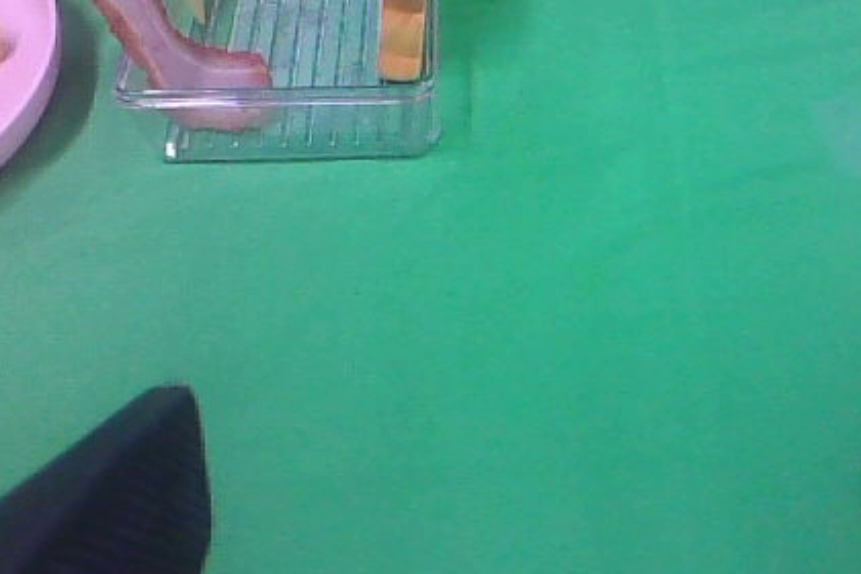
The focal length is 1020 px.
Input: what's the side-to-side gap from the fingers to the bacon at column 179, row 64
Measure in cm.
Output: left by 14.4 cm
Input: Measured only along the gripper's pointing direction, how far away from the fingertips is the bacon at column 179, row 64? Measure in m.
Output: 0.341 m
